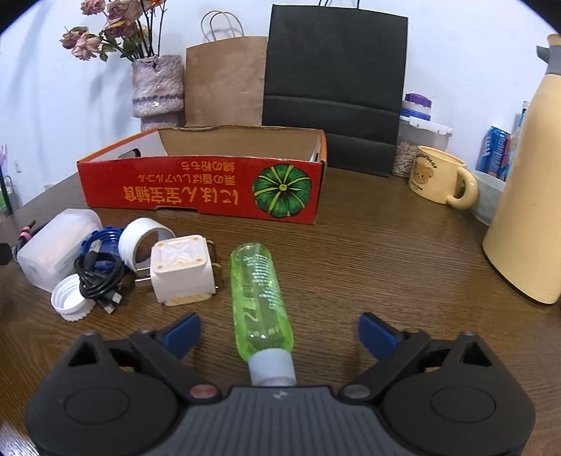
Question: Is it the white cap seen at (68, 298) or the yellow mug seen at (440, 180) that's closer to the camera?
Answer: the white cap

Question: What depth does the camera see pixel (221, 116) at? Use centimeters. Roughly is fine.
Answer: approximately 49 cm

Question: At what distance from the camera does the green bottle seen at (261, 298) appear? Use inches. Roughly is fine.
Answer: approximately 6 in

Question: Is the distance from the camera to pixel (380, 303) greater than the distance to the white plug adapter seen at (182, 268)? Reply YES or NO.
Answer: YES

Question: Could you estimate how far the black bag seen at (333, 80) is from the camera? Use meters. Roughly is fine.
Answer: approximately 0.38 m

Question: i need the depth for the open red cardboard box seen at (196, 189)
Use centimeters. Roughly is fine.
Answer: approximately 26 cm

